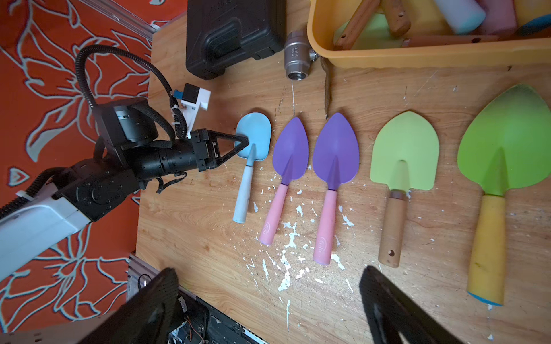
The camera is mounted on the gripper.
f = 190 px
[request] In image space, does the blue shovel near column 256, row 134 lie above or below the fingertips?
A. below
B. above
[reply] B.
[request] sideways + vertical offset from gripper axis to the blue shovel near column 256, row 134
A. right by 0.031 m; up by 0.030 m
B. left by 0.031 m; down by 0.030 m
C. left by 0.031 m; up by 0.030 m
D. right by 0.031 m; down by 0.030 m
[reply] B.
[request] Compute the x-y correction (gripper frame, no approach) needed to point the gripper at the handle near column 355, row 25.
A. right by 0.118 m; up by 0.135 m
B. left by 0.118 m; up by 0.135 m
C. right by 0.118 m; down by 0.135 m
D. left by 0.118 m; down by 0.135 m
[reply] A.
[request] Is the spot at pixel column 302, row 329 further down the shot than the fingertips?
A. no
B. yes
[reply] B.
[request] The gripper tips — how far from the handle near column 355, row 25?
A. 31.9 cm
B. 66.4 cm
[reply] A.
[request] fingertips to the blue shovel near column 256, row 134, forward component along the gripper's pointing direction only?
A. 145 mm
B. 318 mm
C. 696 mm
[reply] B.
